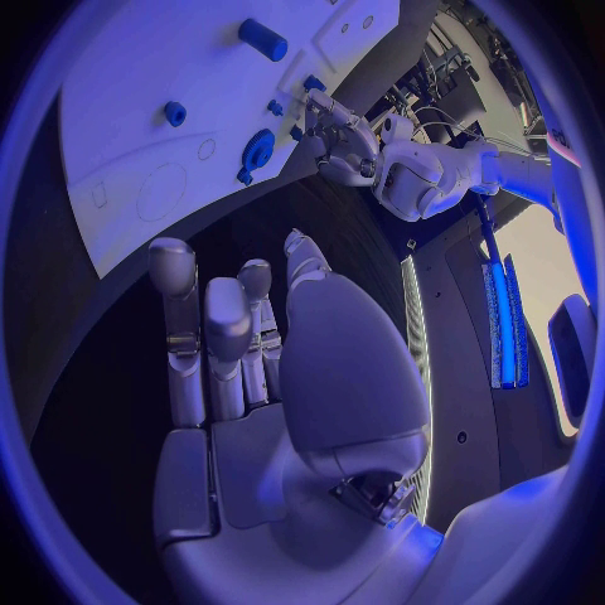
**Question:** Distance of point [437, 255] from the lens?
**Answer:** Around 170.9 centimeters.

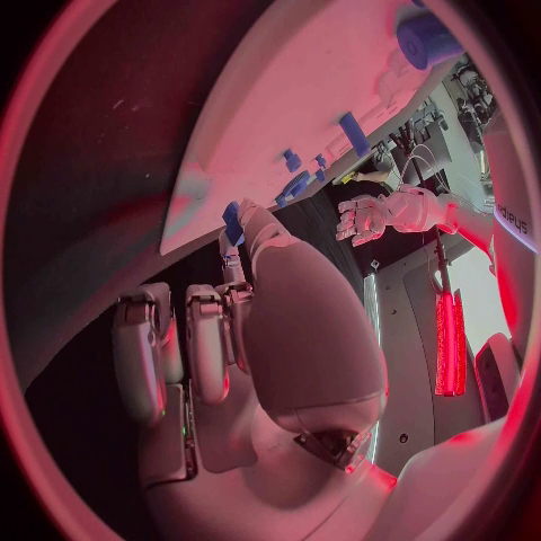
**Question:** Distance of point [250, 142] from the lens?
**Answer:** Around 7.9 centimeters.

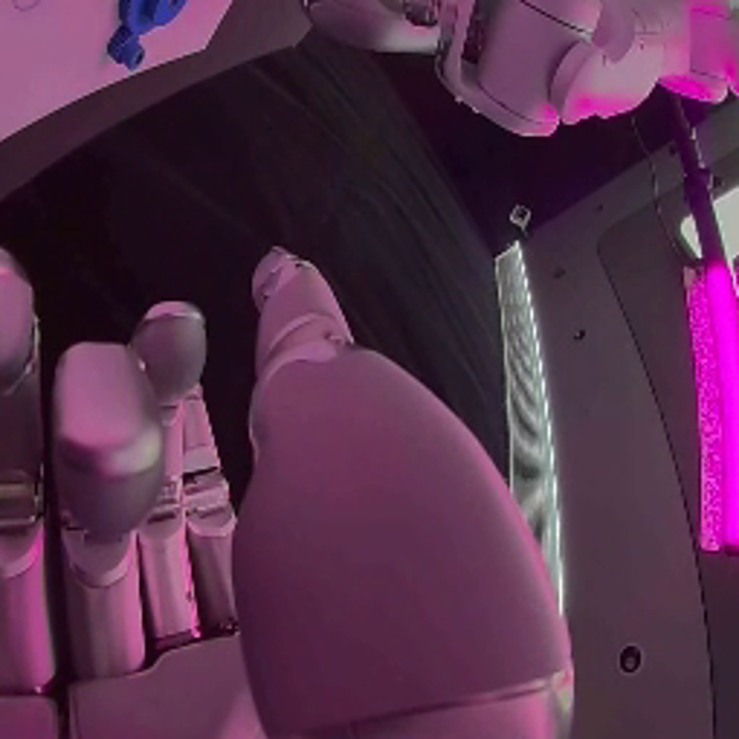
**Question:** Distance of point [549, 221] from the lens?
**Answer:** Around 245.3 centimeters.

